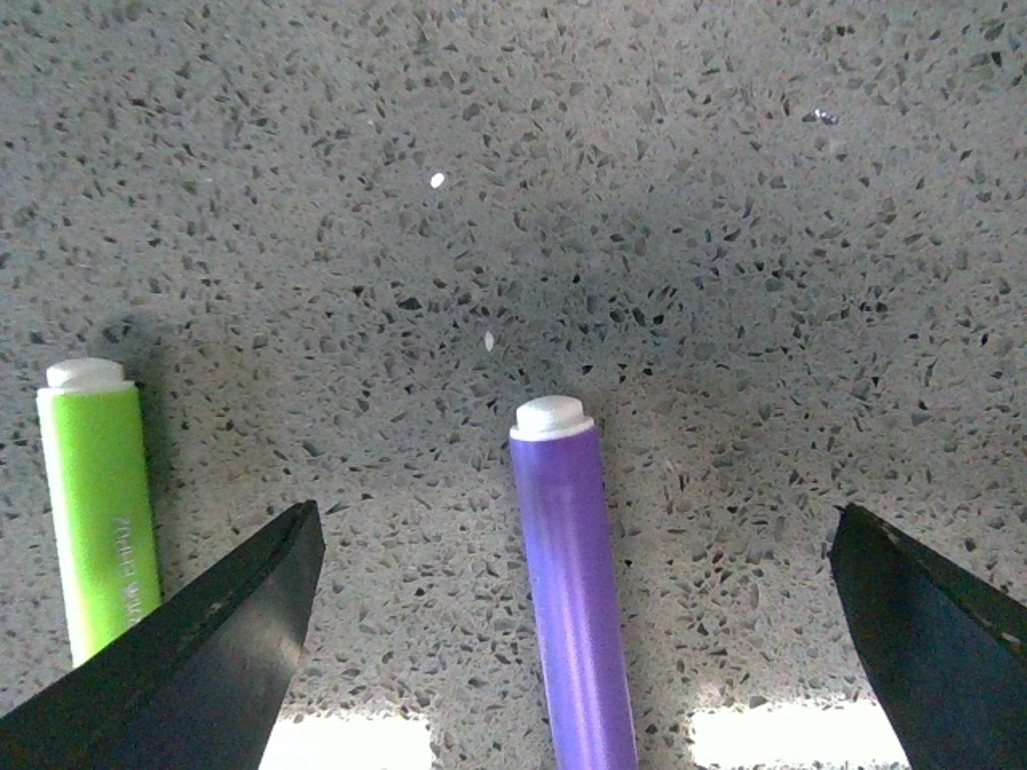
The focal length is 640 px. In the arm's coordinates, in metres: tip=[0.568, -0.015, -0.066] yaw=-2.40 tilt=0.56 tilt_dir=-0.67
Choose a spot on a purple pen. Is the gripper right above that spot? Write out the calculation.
Purple pen: pixel (554, 441)
Spot straight below the gripper: (569, 519)
Gap right in the image: about -0.003 m
Gap up in the image: about 0.013 m
Image right, in the arm's axes = (cos(yaw), sin(yaw)) = (cos(-2.40), sin(-2.40)) = (-0.737, -0.675)
Image up, in the arm's axes = (-sin(yaw), cos(yaw)) = (0.675, -0.737)
Move = gap right * image right + gap up * image up = -0.003 * (-0.737, -0.675) + 0.013 * (0.675, -0.737) = (0.011, -0.008) m
New position = tip + move = (0.568, -0.015) + (0.011, -0.008) = (0.579, -0.023) m
Length of the move = sqrt(0.011^2 + (-0.008)^2) = 0.014 m
Lined up (within 0.02 m)? 0.014 < 0.02, so yes
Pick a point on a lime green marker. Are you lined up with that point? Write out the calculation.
Lime green marker: pixel (90, 421)
Spot straight below the gripper: (569, 519)
Gap right in the image: about -0.085 m
Gap up in the image: about 0.015 m
Image right, in the arm's axes = (cos(yaw), sin(yaw)) = (cos(-2.40), sin(-2.40)) = (-0.737, -0.675)
Image up, in the arm's axes = (-sin(yaw), cos(yaw)) = (0.675, -0.737)
Move = gap right * image right + gap up * image up = -0.085 * (-0.737, -0.675) + 0.015 * (0.675, -0.737) = (0.073, 0.046) m
New position = tip + move = (0.568, -0.015) + (0.073, 0.046) = (0.641, 0.031) m
Length of the move = sqrt(0.073^2 + 0.046^2) = 0.086 m
Lined up (within 0.02 m)? 0.086 >= 0.02, so no
